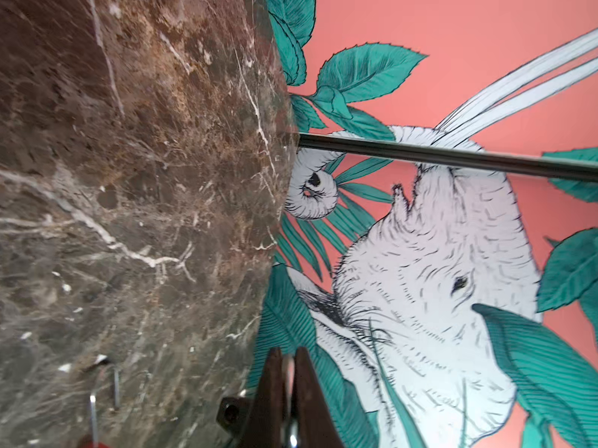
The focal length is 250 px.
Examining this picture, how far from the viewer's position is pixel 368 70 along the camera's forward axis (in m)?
0.52

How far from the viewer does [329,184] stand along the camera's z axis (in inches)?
30.56

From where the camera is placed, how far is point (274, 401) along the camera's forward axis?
0.07m

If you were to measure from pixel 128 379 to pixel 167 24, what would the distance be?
11.55 inches

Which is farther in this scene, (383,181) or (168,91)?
(383,181)

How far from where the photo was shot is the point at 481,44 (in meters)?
0.43

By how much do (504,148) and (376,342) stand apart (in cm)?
57.4

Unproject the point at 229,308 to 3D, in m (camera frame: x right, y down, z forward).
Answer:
(-0.121, 0.134, 0.431)

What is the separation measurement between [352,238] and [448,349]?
0.34m

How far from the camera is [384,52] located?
47.5cm

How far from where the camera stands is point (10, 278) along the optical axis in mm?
130

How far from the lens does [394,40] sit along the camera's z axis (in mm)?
449

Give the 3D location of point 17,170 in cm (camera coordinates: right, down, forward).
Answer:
(-14.7, -2.6, 12.4)

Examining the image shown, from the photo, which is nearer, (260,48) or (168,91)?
(168,91)

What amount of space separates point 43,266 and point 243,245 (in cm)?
30.6

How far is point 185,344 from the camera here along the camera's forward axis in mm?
315

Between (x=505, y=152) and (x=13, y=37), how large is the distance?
0.90m

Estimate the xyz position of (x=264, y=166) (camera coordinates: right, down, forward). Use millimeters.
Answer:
(-67, -104, 482)

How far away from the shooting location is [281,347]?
2.305 feet

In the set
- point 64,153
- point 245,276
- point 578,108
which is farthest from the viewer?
point 578,108

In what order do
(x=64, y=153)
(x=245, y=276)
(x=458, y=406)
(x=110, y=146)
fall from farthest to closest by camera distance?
(x=458, y=406) > (x=245, y=276) > (x=110, y=146) > (x=64, y=153)

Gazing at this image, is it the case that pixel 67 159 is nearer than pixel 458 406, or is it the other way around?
pixel 67 159

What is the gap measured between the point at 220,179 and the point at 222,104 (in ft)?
0.29
